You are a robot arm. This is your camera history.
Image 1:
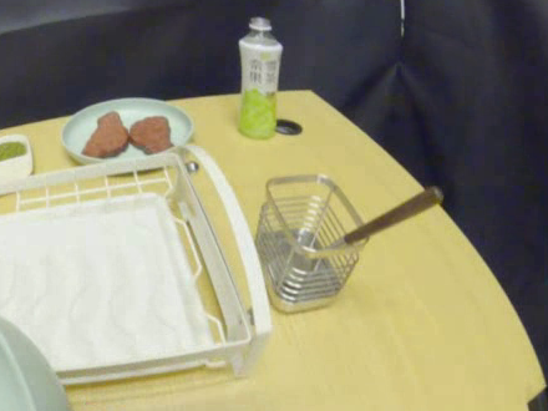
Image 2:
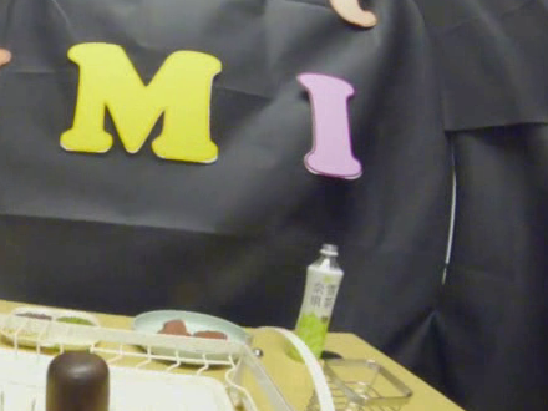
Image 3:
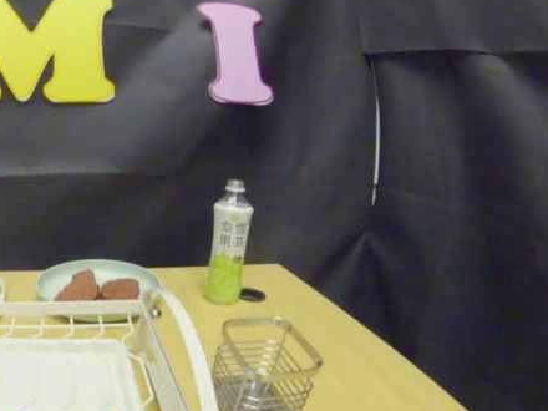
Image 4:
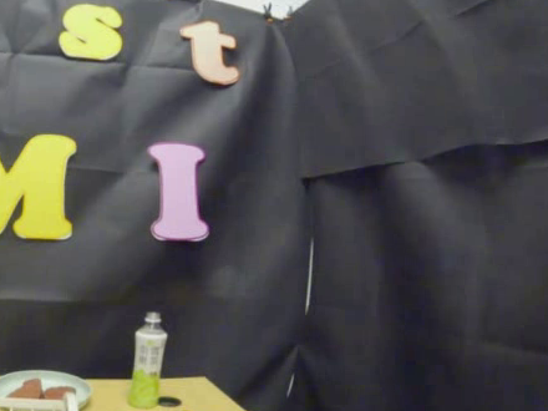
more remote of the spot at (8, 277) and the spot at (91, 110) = the spot at (91, 110)
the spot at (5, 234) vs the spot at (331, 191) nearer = the spot at (5, 234)
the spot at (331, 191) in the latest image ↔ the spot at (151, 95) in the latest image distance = 62.4cm
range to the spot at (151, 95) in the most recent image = 110.4cm
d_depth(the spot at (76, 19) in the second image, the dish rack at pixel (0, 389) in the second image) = 50.8cm
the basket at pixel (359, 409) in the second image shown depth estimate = 31.9cm
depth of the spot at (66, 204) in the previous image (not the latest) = 73.6cm
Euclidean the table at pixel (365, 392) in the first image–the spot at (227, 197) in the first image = 23.1cm
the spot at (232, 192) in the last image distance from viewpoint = 118.8cm
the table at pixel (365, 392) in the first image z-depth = 32.3cm
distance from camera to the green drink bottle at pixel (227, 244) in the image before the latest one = 62.1cm
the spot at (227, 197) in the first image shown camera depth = 32.2cm
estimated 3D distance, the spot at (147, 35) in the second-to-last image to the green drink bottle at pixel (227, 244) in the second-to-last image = 55.8cm
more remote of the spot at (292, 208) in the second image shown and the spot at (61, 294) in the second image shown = the spot at (292, 208) in the second image shown
